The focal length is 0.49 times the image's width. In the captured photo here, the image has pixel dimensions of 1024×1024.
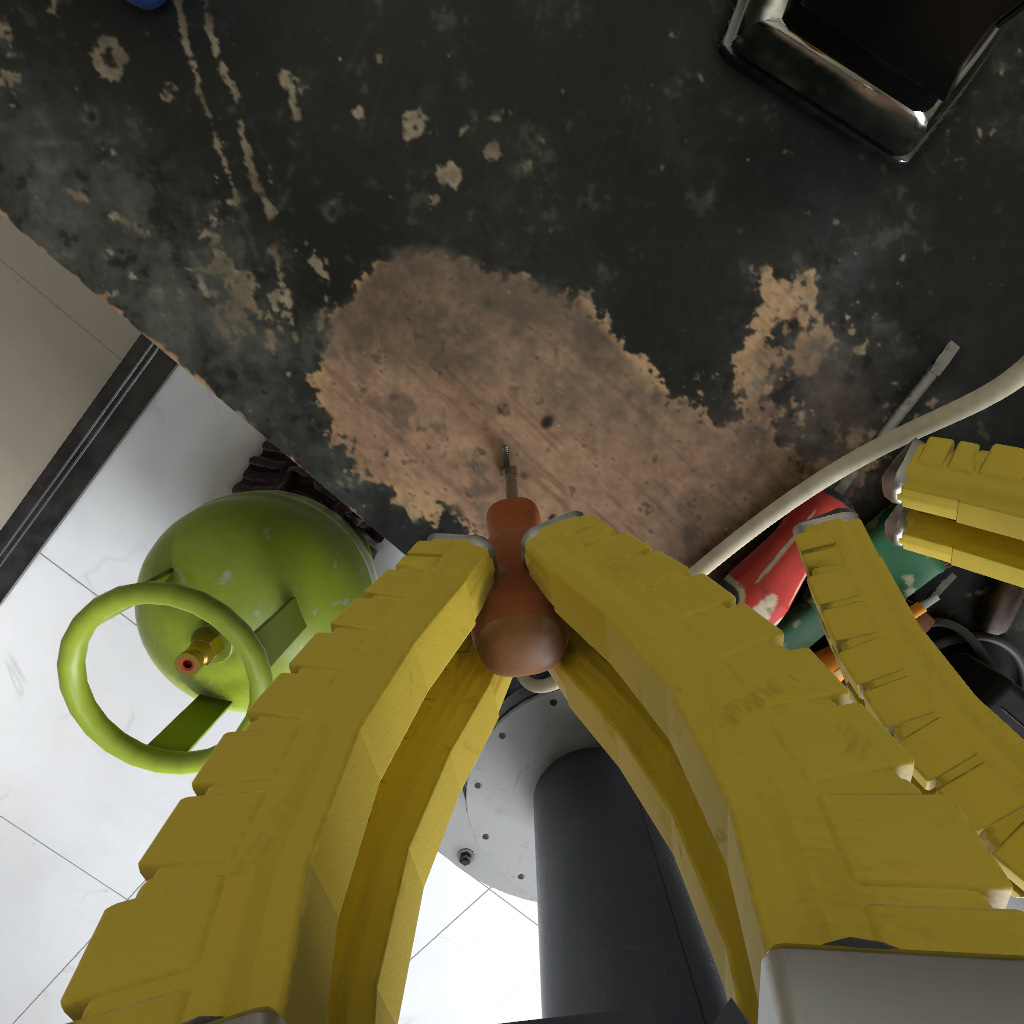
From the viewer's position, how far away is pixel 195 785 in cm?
7.6

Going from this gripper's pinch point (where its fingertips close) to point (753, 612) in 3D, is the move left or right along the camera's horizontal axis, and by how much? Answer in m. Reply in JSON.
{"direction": "right", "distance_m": 0.039}

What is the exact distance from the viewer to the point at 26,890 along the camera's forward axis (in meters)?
0.85

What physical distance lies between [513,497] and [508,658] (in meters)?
0.09

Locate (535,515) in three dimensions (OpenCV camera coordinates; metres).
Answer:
(0.008, 0.001, 0.185)

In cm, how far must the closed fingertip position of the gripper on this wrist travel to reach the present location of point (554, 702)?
50.8

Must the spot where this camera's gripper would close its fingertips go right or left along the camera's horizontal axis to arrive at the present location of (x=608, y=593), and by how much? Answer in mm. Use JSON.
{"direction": "right", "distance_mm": 17}

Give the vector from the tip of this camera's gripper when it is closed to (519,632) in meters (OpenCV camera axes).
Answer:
(0.000, 0.004, -0.022)

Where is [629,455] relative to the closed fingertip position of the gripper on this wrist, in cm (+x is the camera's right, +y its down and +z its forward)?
(5.6, -5.2, 11.3)

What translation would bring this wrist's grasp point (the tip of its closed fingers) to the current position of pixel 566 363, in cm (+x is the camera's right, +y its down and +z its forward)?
(2.4, -9.5, 10.4)

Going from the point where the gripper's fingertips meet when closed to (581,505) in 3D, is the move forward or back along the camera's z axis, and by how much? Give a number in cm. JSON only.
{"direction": "forward", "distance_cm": 11.9}

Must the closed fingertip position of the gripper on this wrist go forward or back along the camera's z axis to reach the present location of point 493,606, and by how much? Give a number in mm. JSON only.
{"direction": "back", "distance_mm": 18}

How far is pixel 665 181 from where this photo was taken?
9.11 inches

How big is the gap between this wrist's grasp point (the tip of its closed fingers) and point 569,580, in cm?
3.7

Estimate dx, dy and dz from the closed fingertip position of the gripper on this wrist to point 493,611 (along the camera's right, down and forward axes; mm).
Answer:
(-6, -1, -19)

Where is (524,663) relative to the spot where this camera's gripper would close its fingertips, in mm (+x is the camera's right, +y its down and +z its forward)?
(1, 12, -19)

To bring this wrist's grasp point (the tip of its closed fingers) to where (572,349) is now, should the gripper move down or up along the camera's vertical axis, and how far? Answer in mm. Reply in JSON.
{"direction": "up", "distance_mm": 101}

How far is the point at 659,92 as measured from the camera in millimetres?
224
